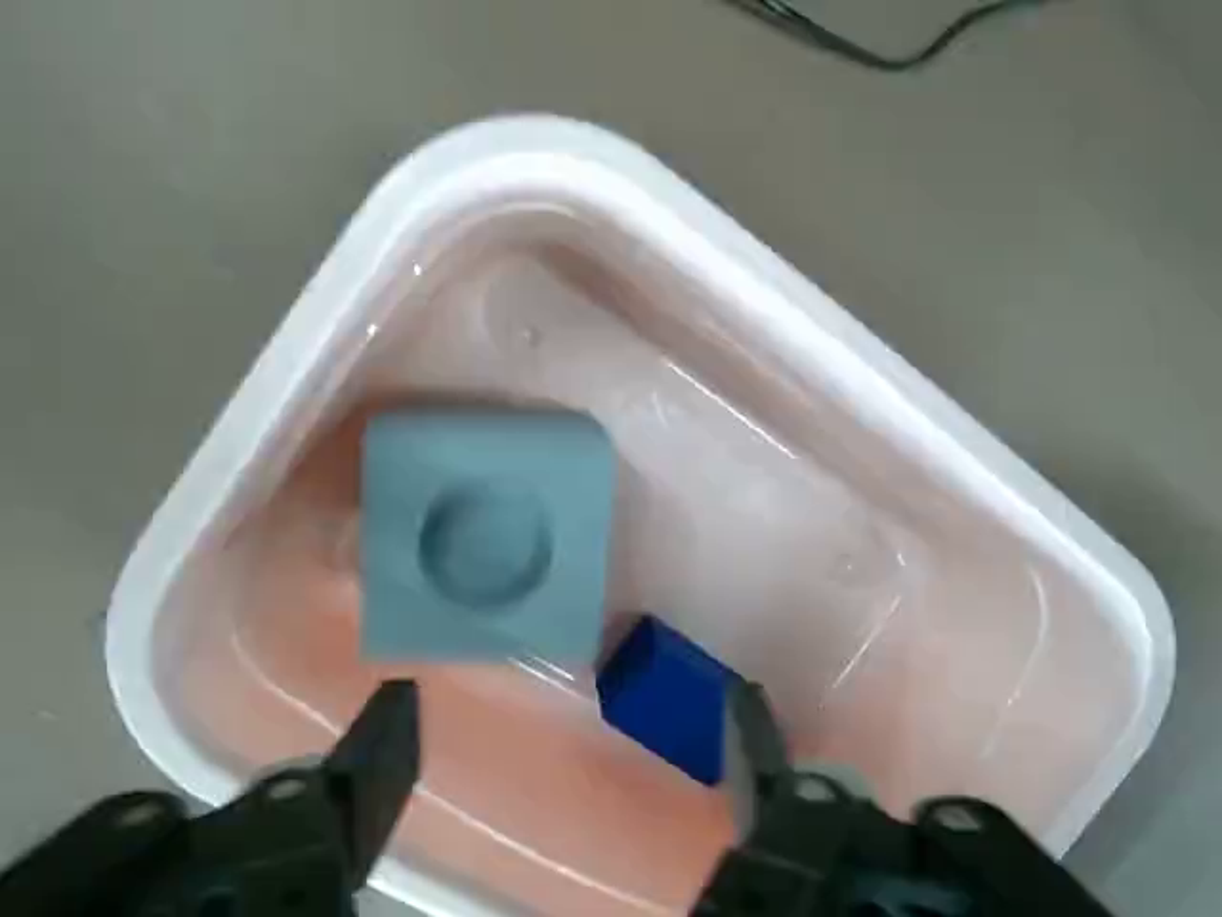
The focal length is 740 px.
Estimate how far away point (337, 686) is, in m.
0.320
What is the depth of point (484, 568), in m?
0.315
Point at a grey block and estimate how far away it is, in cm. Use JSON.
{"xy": [487, 537], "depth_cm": 31.2}
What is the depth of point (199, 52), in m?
0.314
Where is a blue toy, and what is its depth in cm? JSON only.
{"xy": [669, 698], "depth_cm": 36.0}
